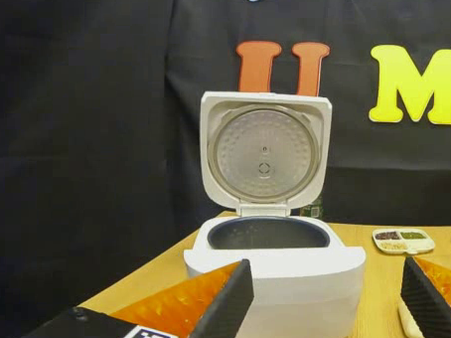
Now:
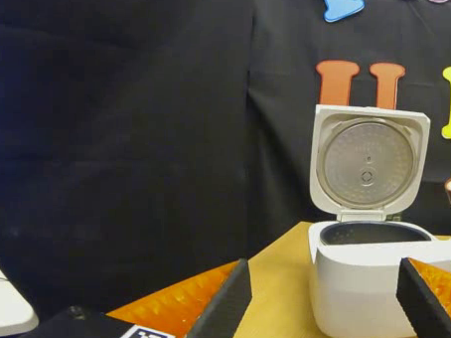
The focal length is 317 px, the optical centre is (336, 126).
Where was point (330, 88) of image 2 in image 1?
[250, 70]
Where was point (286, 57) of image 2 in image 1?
[206, 39]
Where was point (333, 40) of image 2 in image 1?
[255, 20]
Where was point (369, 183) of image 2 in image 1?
[267, 175]
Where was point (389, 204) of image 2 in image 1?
[293, 197]
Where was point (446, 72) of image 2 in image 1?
[375, 51]
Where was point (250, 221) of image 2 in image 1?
[176, 213]
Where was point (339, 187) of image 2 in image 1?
[234, 180]
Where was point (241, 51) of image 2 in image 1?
[160, 35]
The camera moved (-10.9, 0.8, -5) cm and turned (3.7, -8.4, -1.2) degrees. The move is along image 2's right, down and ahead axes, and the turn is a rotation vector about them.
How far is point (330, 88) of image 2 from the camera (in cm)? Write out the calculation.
In image 1: (250, 70)
Lens distortion: too large to triangulate
Estimated depth ≈ 110.5 cm
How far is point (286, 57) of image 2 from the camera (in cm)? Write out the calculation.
In image 1: (206, 39)
Lens distortion: too large to triangulate
Estimated depth ≈ 111.6 cm
